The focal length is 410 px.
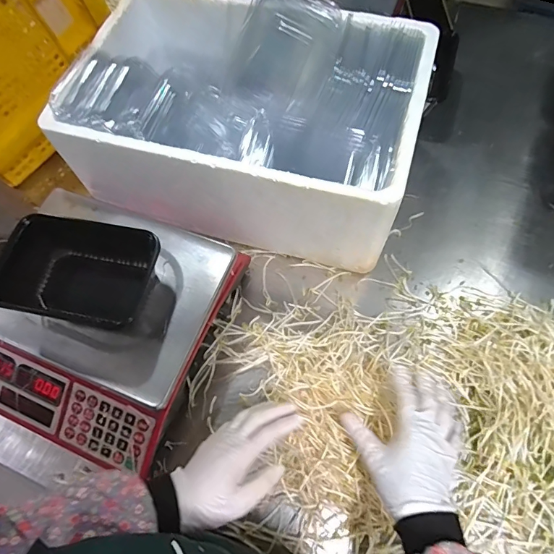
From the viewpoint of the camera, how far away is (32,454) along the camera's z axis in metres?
0.55

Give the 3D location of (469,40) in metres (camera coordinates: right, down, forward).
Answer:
(0.378, -0.466, 0.798)

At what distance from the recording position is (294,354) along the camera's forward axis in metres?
0.58

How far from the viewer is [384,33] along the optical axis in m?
0.55

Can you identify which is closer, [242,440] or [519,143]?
[242,440]

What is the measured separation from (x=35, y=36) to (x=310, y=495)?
2.437 feet

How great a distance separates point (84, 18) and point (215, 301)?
0.51m

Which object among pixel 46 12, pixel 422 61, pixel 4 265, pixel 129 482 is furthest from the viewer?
pixel 46 12

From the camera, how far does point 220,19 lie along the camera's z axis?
0.60 meters

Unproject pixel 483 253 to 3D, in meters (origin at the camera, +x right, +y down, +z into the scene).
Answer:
(0.323, -0.037, 0.646)

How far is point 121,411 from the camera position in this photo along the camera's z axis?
497 millimetres

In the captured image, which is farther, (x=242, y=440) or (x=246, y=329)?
(x=246, y=329)

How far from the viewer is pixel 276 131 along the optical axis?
0.62 meters

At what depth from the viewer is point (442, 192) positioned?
68.9 centimetres

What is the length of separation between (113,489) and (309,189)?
366 millimetres

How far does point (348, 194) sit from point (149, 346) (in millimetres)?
295

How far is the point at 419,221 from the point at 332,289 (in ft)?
0.63

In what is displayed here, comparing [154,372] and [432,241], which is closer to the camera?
[154,372]

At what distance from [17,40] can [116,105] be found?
0.20 m

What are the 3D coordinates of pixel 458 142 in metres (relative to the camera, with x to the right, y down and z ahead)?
(0.321, -0.239, 0.722)

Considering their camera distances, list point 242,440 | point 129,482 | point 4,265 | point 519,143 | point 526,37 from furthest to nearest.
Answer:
point 526,37 > point 519,143 > point 4,265 > point 242,440 > point 129,482

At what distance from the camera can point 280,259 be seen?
64.5 cm

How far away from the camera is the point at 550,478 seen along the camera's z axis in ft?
1.66
